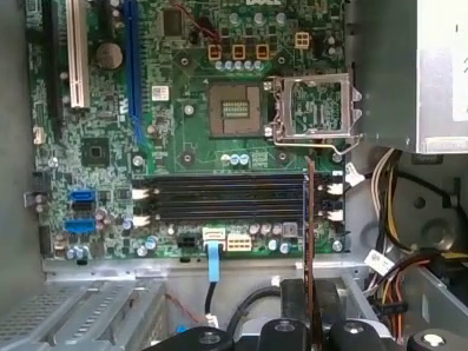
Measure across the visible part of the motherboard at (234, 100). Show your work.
Real size ~ 24.8 cm
Edge pixels: (32, 104), (353, 99)
Size in pixels = sqrt((353 - 32)**2 + (104 - 99)**2) = 321 px
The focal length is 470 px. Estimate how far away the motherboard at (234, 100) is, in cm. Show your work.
Distance from the camera = focal length * real size / size in pixels = 470 * 24.8 / 321 = 36.3 cm
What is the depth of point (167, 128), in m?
0.367
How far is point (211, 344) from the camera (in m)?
0.107
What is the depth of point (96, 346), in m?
0.267
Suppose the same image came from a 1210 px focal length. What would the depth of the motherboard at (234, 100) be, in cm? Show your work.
Distance from the camera = focal length * real size / size in pixels = 1210 * 24.8 / 321 = 93.5 cm
